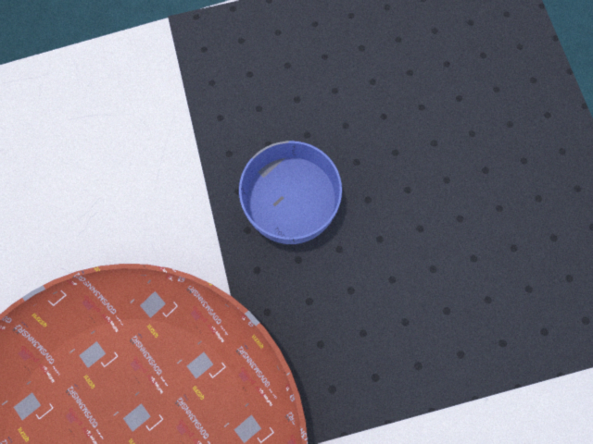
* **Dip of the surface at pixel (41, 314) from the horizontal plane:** 35 degrees
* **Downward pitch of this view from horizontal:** 77 degrees
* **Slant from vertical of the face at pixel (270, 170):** 89 degrees
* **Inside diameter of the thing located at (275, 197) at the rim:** 0.07m
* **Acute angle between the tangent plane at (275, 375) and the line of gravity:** 50 degrees
